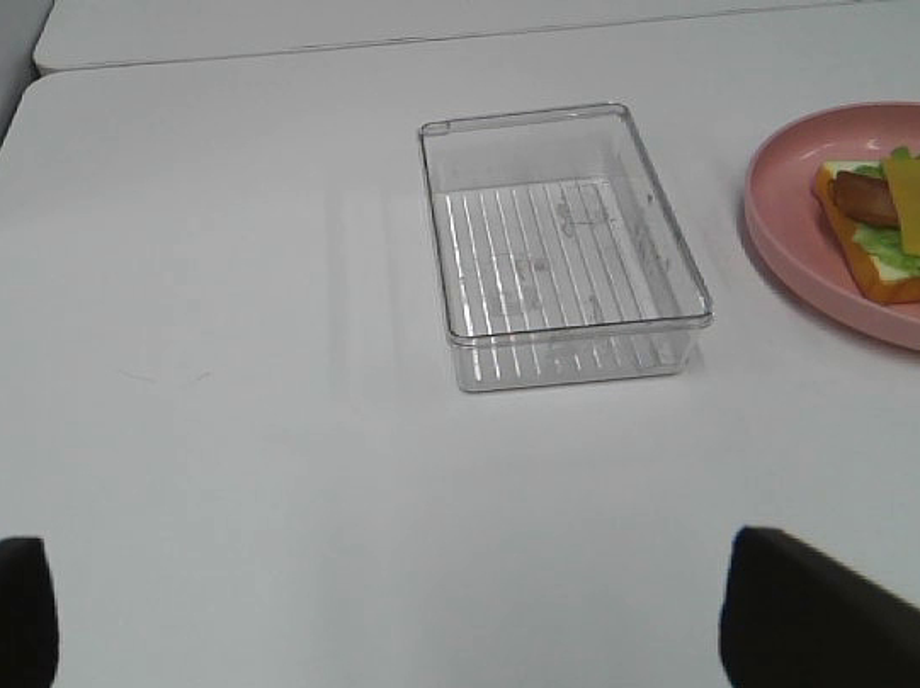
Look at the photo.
Distance between end-effector fingertips and the bread slice at (885, 284) in centimeters?
=> approximately 43.2 cm
